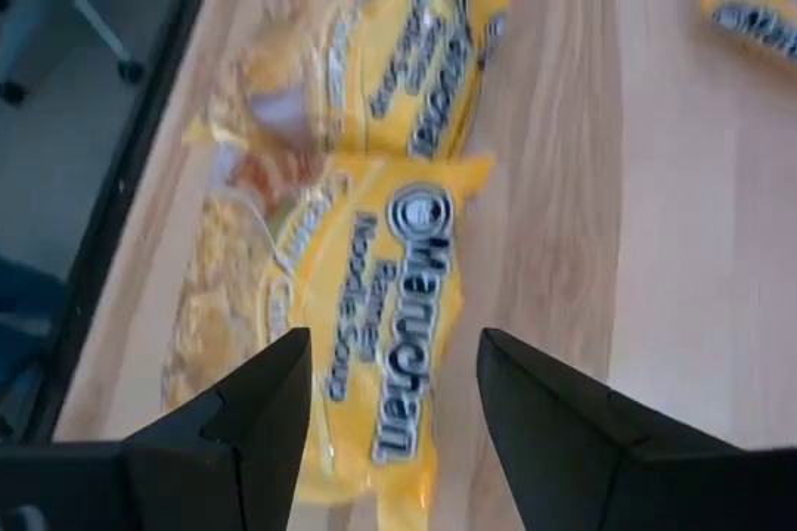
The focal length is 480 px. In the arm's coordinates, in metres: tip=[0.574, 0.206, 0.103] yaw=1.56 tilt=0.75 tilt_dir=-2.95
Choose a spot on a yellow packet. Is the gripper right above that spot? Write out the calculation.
Yellow packet: at (385, 319)
Where the gripper would land: (417, 386)
Offset right in the image ≈ -0.010 m
Offset up in the image ≈ 0.024 m
Image right, in the arm's axes = (cos(yaw), sin(yaw)) = (cos(1.56), sin(1.56)) = (0.011, 1.000)
Image up, in the arm's axes = (-sin(yaw), cos(yaw)) = (-1.000, 0.011)
Move = offset right × image right + offset up × image up = -0.010 × (0.011, 1.000) + 0.024 × (-1.000, 0.011) = (-0.024, -0.010) m
Target = tip + move = (0.574, 0.206) + (-0.024, -0.010) = (0.550, 0.196) m
Distance to move = √((-0.024)² + (-0.010)²) = 0.026 m
Lined up (within 0.02 m)? 0.026 ≥ 0.02, so no
